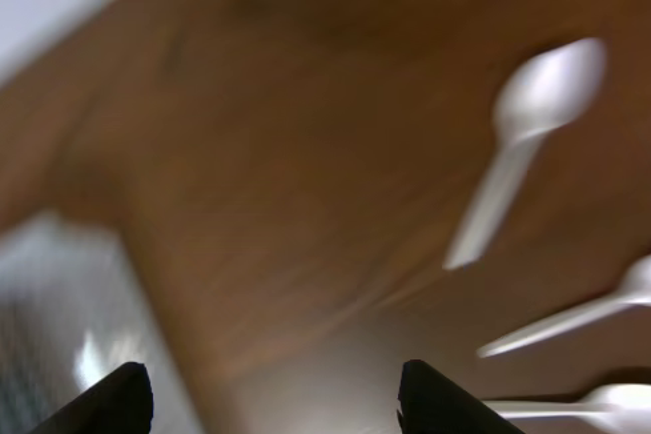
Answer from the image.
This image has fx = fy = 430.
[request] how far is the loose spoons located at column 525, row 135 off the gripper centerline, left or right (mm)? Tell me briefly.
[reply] About 189 mm right.
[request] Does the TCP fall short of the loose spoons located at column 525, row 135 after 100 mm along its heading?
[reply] Yes
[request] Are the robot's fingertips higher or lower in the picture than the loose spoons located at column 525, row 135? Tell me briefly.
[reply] In the picture, the robot's fingertips appear lower than the loose spoons located at column 525, row 135.
